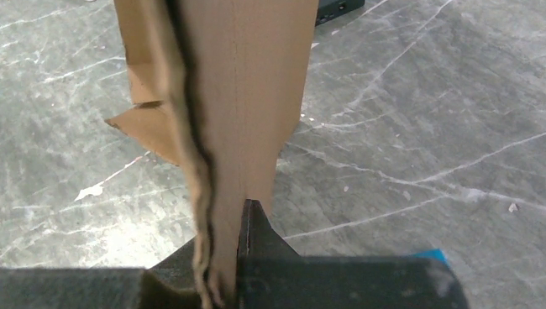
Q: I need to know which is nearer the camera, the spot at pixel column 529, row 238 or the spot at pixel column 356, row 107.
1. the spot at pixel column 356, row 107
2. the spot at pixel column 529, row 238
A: 2
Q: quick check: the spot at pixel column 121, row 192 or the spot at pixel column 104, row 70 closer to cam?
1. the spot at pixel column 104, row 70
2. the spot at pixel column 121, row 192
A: 2
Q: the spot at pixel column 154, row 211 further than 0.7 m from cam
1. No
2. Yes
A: 1
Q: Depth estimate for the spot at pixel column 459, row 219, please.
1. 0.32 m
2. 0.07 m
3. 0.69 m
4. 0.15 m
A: 1
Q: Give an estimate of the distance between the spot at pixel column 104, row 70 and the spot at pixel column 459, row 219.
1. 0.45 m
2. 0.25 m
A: 1
